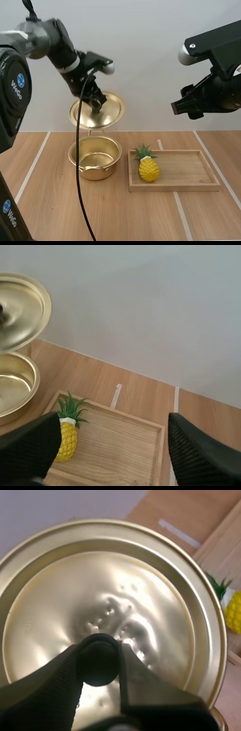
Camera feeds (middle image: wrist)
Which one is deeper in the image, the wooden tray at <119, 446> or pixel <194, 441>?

The wooden tray at <119, 446> is more distant.

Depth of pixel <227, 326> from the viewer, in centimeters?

It's roughly 39.1 cm from the lens.

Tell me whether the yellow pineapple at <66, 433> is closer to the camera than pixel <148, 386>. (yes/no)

yes

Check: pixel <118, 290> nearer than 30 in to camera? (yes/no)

yes

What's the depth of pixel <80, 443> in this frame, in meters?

0.398 m, roughly.

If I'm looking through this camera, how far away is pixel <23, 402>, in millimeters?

About 364 mm from the camera.

